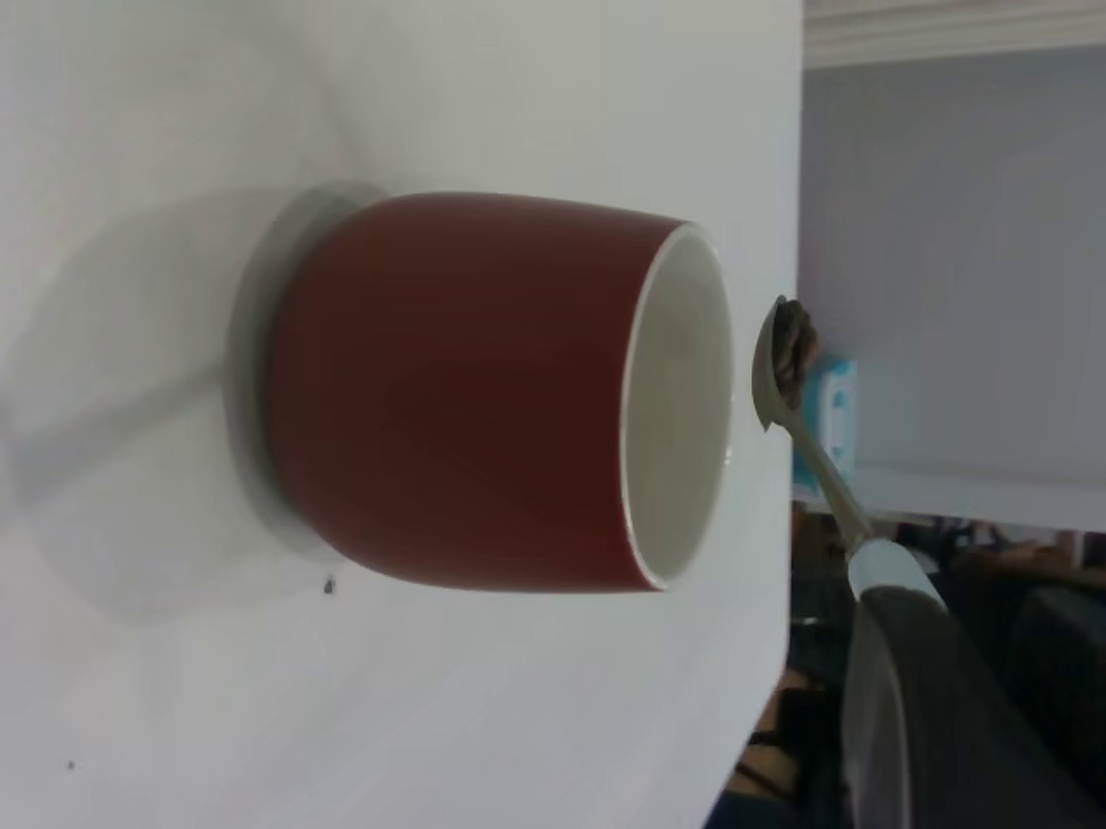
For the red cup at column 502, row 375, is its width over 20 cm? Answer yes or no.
no

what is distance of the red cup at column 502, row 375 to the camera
204 mm

